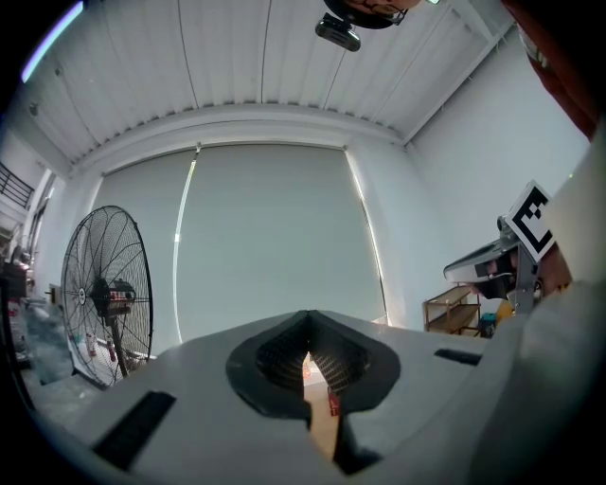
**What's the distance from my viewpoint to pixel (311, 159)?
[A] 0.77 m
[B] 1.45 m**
[B] 1.45 m

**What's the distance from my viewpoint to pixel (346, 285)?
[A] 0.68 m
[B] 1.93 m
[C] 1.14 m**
[C] 1.14 m

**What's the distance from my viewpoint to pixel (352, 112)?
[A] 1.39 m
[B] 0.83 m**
[A] 1.39 m

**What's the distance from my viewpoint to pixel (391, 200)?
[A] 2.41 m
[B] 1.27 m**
[B] 1.27 m

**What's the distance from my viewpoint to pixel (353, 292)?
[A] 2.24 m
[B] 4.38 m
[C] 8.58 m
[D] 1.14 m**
[D] 1.14 m

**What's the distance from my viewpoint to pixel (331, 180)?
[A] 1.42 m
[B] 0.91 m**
[A] 1.42 m

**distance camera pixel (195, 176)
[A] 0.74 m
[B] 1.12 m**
[B] 1.12 m

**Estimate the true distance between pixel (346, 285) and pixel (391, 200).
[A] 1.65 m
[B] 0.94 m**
[B] 0.94 m

